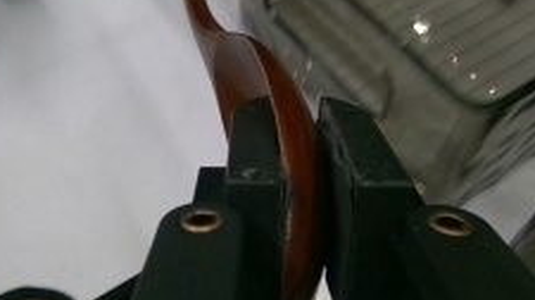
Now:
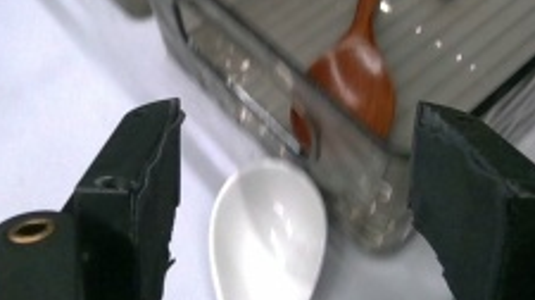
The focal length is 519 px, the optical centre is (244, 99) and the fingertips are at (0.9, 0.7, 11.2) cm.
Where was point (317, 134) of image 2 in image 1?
[389, 93]
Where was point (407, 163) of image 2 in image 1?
[480, 114]
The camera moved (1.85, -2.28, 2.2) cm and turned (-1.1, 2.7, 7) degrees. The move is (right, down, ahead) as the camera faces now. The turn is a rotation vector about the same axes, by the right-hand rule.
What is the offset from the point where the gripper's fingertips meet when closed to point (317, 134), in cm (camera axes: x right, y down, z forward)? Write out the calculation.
Same point in image 1: (389, 93)
Lens distortion: small
With the camera's turn undone = (389, 93) rotated by (1.1, -2.7, -7) degrees = (361, 67)
Parallax in y = 67 - 134 = -67 px
Pixels from centre = 67 - 99 = -32 px
Depth = (focal length * move down - pixels from centre * move ahead) / parallax = (519 * (-2.28) - (-32) * 2.2) / (-67) = (-1183.32 - (-70.4)) / (-67) = -1112.92 / (-67) = 16.6 cm
Right of the camera = (x - centre x) * depth / focal length = (317 - 244) * 16.6 / 519 = 2.3 cm
Down from the camera = (y - centre y) * depth / focal length = (134 - 99) * 16.6 / 519 = 1.1 cm
Offset = (right, down, depth) - fingertips = (2.3, 1.1, 16.6) - (0.9, 0.7, 11.2) = (1.4, 0.4, 5.4) cm
Between the fingers? no
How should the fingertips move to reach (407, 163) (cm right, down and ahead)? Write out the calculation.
Same point in image 1: (480, 114)
Lens distortion: small
With the camera's turn undone = (480, 114) rotated by (1.1, -2.7, -7) degrees = (451, 77)
Parallax in y = 77 - 163 = -86 px
Pixels from centre = 77 - 99 = -22 px
Depth = (focal length * move down - pixels from centre * move ahead) / parallax = (519 * (-2.28) - (-22) * 2.2) / (-86) = (-1183.32 - (-48.4)) / (-86) = -1134.92 / (-86) = 13.2 cm
Right of the camera = (x - centre x) * depth / focal length = (407 - 244) * 13.2 / 519 = 4.1 cm
Down from the camera = (y - centre y) * depth / focal length = (163 - 99) * 13.2 / 519 = 1.6 cm
Offset = (right, down, depth) - fingertips = (4.1, 1.6, 13.2) - (0.9, 0.7, 11.2) = (3.2, 0.9, 2.0) cm
Between the fingers? maybe
